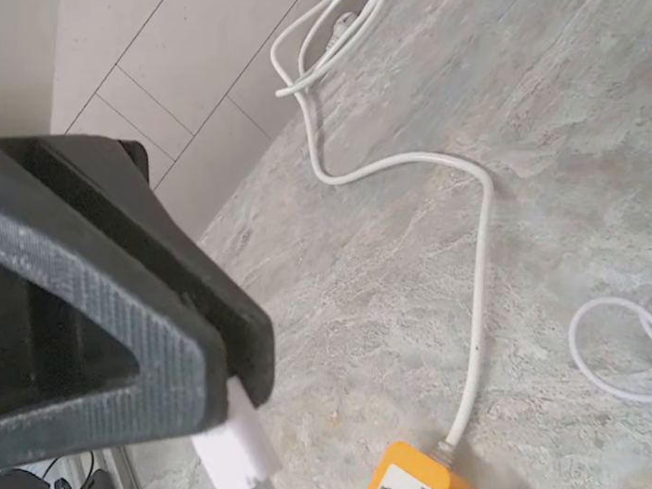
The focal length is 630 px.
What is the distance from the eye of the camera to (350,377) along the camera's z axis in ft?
1.610

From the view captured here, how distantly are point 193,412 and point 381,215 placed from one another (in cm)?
46.6

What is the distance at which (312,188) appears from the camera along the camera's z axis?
63.6 cm

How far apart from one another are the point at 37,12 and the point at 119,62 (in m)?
0.575

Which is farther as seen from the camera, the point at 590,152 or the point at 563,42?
the point at 563,42

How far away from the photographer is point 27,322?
13.2 centimetres

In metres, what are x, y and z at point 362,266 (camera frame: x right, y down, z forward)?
(0.027, 0.020, 0.540)

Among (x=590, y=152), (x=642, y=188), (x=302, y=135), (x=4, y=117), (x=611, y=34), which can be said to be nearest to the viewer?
(x=4, y=117)

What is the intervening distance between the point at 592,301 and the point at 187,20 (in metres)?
0.514

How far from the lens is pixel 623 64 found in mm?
482

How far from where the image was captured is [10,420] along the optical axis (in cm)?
11.9

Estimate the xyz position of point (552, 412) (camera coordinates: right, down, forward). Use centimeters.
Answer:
(13.2, 9.5, 38.8)

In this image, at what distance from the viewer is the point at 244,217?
68.7cm

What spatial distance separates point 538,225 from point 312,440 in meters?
0.222

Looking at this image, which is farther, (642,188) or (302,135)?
(302,135)

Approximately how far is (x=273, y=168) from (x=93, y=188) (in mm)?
575

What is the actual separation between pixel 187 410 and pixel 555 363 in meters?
0.346

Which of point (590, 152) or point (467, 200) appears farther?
point (467, 200)

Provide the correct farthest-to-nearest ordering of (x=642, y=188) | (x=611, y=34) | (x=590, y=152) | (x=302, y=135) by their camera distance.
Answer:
(x=302, y=135) > (x=611, y=34) > (x=590, y=152) > (x=642, y=188)

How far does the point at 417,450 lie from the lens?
0.393 metres

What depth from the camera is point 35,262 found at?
4.25 inches

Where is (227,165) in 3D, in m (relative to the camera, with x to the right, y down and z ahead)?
(-0.130, -0.091, 0.791)

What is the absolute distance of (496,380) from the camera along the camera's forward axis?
0.420m
